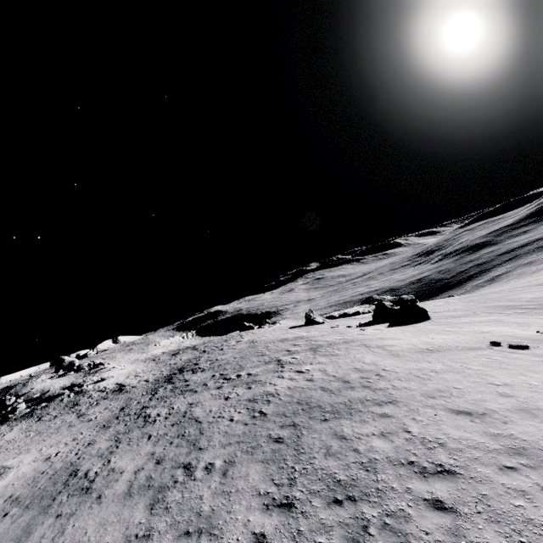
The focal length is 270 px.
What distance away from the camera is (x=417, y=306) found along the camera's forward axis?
31234mm

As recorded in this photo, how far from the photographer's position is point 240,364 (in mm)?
24938

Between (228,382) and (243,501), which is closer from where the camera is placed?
(243,501)

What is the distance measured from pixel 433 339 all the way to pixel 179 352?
141 ft

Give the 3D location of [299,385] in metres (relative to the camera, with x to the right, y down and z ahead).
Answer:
(1.57, 6.50, 15.48)

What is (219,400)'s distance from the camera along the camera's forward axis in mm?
17109

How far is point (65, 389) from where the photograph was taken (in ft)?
126

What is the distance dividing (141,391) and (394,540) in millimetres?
29590

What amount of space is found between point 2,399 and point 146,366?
1850 cm

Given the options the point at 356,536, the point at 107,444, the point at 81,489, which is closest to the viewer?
the point at 356,536

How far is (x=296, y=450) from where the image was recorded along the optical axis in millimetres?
9453

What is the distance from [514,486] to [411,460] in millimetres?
2181

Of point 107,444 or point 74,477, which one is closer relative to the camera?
point 74,477

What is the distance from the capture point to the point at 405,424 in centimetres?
912

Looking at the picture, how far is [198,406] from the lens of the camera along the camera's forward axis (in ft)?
57.2

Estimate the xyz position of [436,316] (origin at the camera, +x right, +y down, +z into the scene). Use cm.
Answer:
(1966, 541, 3234)

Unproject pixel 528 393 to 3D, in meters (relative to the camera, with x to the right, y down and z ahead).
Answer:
(8.86, 4.20, 9.38)

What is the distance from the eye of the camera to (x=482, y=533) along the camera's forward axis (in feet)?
16.8

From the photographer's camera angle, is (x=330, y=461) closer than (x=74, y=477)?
Yes

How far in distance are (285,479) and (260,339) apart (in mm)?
26561

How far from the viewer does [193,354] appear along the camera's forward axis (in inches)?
1662

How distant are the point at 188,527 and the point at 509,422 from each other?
968 centimetres

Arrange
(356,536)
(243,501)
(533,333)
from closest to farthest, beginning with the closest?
(356,536), (243,501), (533,333)
